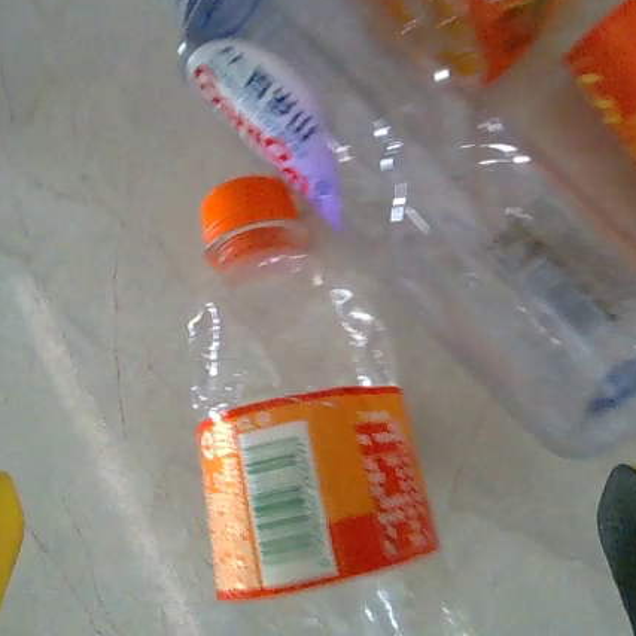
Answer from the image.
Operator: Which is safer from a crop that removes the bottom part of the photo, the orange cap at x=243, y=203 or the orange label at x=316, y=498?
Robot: the orange cap
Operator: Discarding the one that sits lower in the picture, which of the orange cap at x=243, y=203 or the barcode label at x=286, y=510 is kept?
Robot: the orange cap
